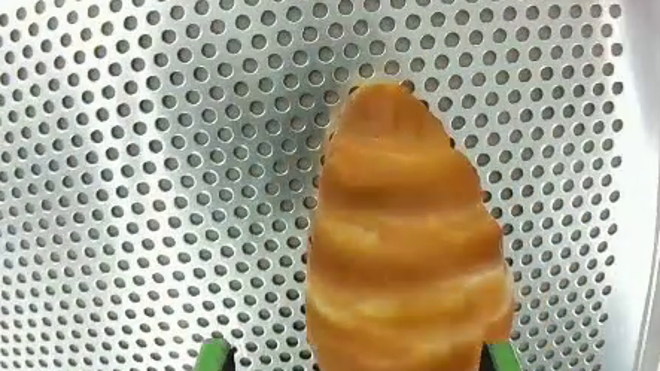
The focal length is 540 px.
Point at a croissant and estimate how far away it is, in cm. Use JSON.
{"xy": [400, 276], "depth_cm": 14.9}
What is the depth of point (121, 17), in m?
0.156
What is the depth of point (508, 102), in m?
0.175
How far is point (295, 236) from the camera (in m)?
0.188
